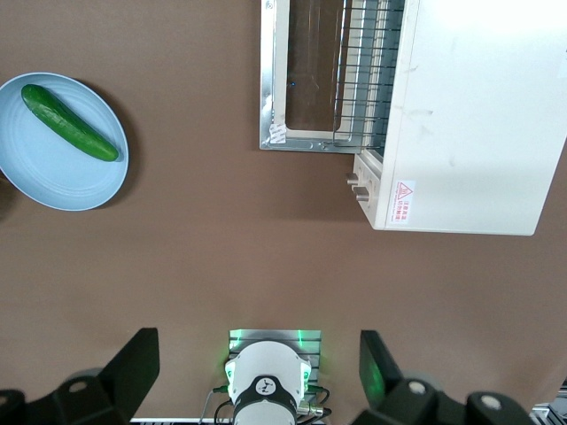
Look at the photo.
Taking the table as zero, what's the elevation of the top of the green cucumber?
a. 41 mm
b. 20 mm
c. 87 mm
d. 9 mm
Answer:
a.
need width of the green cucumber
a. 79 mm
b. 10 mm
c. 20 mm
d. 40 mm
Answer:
d.
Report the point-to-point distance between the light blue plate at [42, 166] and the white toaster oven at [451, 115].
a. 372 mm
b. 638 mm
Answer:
b.
